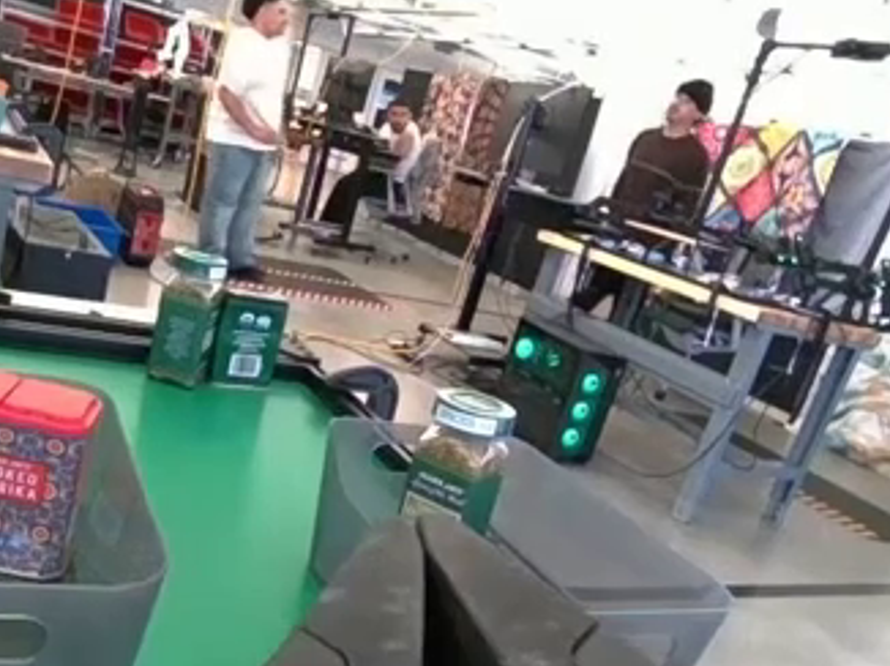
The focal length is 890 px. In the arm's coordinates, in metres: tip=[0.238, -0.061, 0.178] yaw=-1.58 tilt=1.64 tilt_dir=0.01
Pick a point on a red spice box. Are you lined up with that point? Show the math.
Red spice box: pixel (23, 418)
Where the gripper would land, going straight down: below the picture
Gap right in the picture ~ -0.106 m
Gap up in the picture ~ 0.224 m
Picture right, in the arm's axes = (cos(yaw), sin(yaw)) = (cos(-1.58), sin(-1.58)) = (-0.009, -1.000)
Picture up, in the arm's axes = (-sin(yaw), cos(yaw)) = (1.000, -0.009)
Move = gap right * picture right + gap up * picture up = -0.106 * (-0.009, -1.000) + 0.224 * (1.000, -0.009) = (0.225, 0.104) m
New position = tip + move = (0.238, -0.061) + (0.225, 0.104) = (0.463, 0.043) m
Distance to move = sqrt(0.225**2 + 0.104**2) = 0.248 m
Lined up (within 0.02 m)? 0.248 >= 0.02, so no
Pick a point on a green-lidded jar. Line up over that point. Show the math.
Green-lidded jar: pixel (451, 476)
Where the gripper would land, going straight down: below the picture
Gap right in the picture ~ 0.093 m
Gap up in the picture ~ 0.361 m
Picture right, in the arm's axes = (cos(yaw), sin(yaw)) = (cos(-1.58), sin(-1.58)) = (-0.009, -1.000)
Picture up, in the arm's axes = (-sin(yaw), cos(yaw)) = (1.000, -0.009)
Move = gap right * picture right + gap up * picture up = 0.093 * (-0.009, -1.000) + 0.361 * (1.000, -0.009) = (0.360, -0.096) m
New position = tip + move = (0.238, -0.061) + (0.360, -0.096) = (0.598, -0.157) m
Distance to move = sqrt(0.360**2 + (-0.096)**2) = 0.373 m
Lined up before moving (within 0.02 m)? 0.373 >= 0.02, so no
